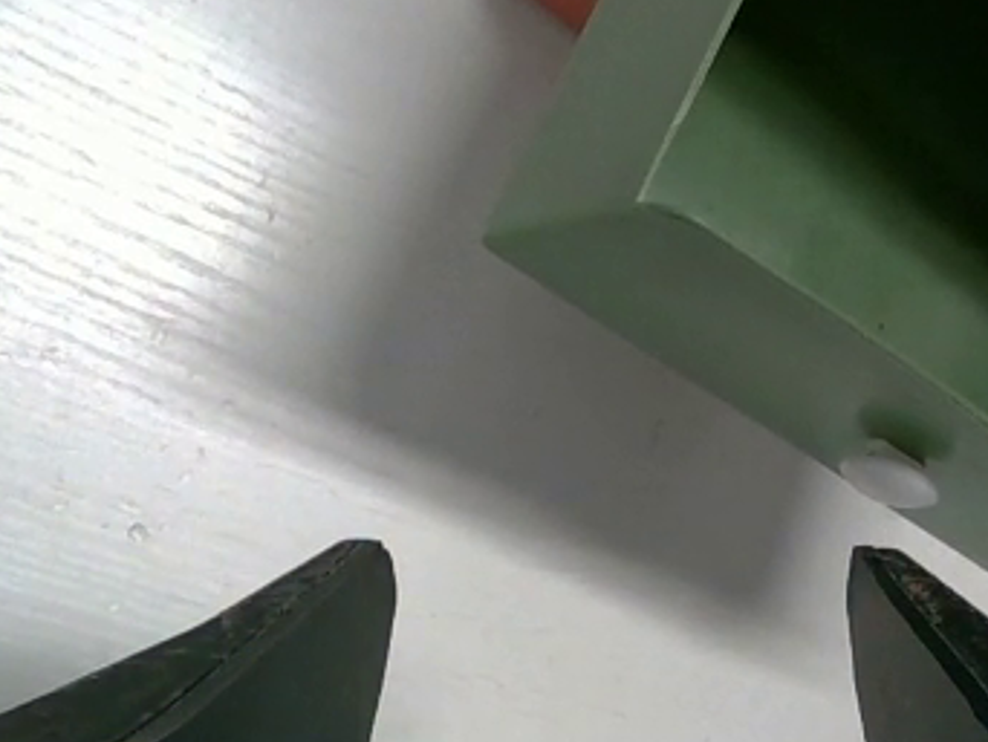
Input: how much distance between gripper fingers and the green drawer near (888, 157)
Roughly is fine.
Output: ~16 cm.
